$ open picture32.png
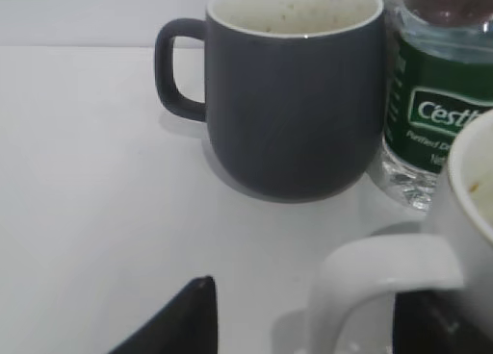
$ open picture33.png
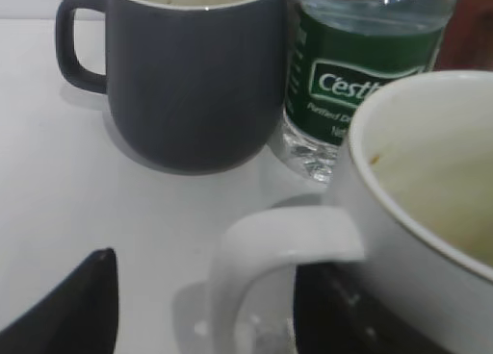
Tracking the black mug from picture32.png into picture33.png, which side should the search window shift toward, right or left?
Left.

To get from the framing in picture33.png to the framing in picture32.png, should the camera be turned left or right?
Left.

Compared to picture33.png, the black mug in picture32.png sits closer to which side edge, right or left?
Right.

